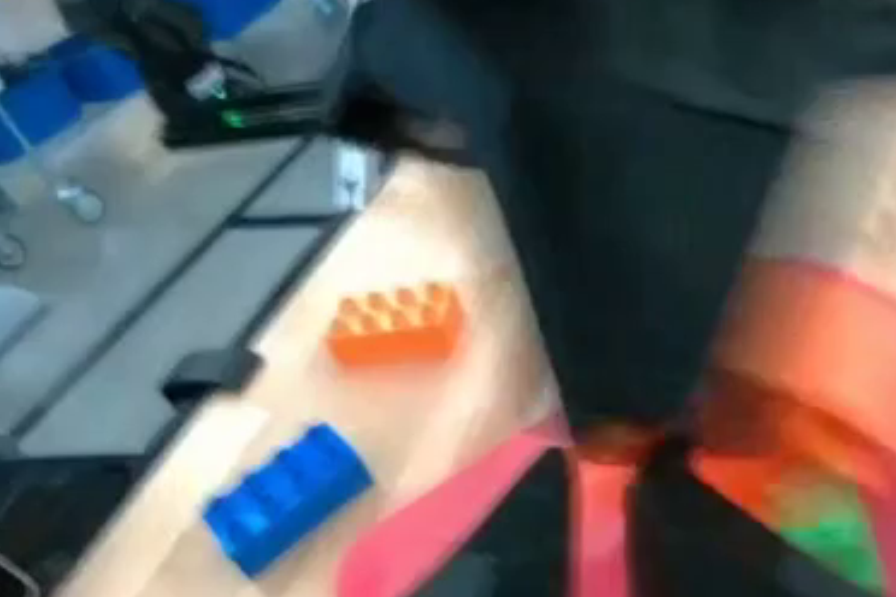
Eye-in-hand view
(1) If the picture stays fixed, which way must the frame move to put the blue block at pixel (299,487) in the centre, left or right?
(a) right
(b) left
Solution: b
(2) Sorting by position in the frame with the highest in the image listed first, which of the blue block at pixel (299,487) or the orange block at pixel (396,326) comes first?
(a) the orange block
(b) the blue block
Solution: a
